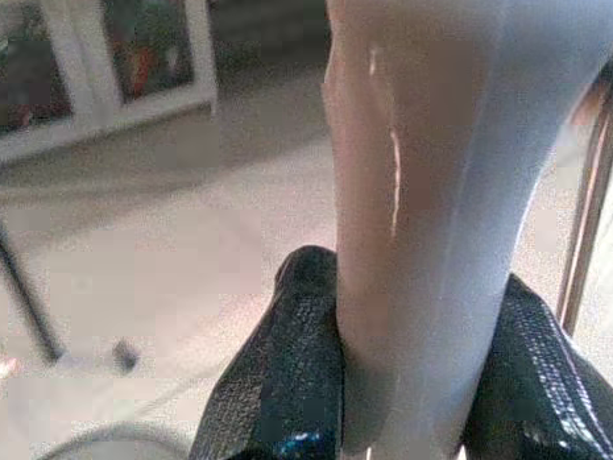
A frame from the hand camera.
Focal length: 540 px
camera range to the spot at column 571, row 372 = 6 cm
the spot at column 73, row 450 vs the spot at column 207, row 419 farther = the spot at column 73, row 450
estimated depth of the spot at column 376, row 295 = 6 cm
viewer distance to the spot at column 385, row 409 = 7 cm
